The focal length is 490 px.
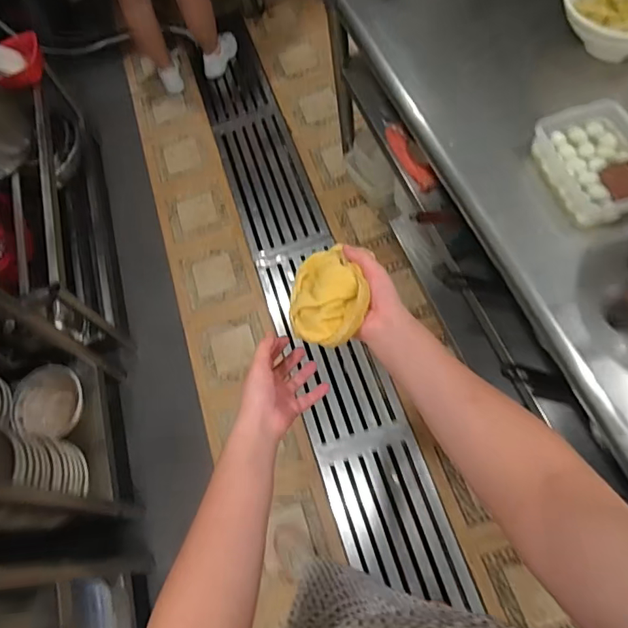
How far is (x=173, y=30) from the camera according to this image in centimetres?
217.4

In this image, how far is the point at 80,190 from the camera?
1775 millimetres

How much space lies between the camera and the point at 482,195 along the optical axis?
831 millimetres

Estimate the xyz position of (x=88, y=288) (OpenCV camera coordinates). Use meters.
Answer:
(-0.814, -0.091, 1.704)

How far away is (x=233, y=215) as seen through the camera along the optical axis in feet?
6.154

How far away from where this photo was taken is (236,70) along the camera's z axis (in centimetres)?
221.3

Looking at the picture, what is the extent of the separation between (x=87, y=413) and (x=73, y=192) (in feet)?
2.831

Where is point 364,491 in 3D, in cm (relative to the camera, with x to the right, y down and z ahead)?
(14.4, 51.9, 142.7)

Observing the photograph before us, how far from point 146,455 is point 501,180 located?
4.287ft

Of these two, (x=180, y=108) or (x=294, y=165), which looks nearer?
(x=294, y=165)

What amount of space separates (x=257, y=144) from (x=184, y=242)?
0.520 m

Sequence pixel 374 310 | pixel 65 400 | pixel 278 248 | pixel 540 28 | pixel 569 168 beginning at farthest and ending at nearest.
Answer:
1. pixel 278 248
2. pixel 65 400
3. pixel 540 28
4. pixel 569 168
5. pixel 374 310

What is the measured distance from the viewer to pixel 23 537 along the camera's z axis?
98.6cm

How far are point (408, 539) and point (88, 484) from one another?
2.895ft

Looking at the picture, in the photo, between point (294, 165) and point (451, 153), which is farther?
point (294, 165)

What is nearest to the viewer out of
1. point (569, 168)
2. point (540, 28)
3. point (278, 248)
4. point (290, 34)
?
point (569, 168)

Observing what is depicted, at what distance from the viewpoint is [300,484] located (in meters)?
1.443

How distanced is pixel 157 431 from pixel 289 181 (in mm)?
1046

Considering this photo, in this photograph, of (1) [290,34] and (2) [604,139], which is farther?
(1) [290,34]

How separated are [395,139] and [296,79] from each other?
1.138 m

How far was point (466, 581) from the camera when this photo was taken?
129.1 centimetres

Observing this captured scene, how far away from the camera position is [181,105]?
2.170 metres

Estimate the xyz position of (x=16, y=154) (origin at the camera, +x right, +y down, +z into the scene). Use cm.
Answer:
(-92.8, -49.6, 146.8)
